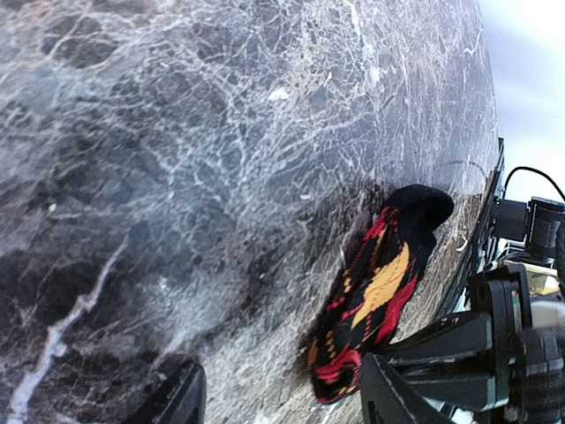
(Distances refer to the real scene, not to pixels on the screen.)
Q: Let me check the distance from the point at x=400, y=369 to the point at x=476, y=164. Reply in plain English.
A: The estimated distance from the point at x=476, y=164 to the point at x=400, y=369 is 29 centimeters.
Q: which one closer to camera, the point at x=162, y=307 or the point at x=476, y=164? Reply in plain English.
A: Checking the point at x=162, y=307 against the point at x=476, y=164, the one with less depth is the point at x=162, y=307.
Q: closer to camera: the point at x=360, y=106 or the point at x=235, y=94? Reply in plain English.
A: The nearer to the camera, of the point at x=360, y=106 and the point at x=235, y=94, is the point at x=235, y=94.
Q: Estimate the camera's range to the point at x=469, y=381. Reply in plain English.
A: The point at x=469, y=381 has a depth from the camera of 12 centimeters.
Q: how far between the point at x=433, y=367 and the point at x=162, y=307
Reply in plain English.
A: The straight-line distance between the point at x=433, y=367 and the point at x=162, y=307 is 14 centimeters.
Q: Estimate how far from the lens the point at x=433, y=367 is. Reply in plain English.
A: The camera depth at the point at x=433, y=367 is 14 centimeters.
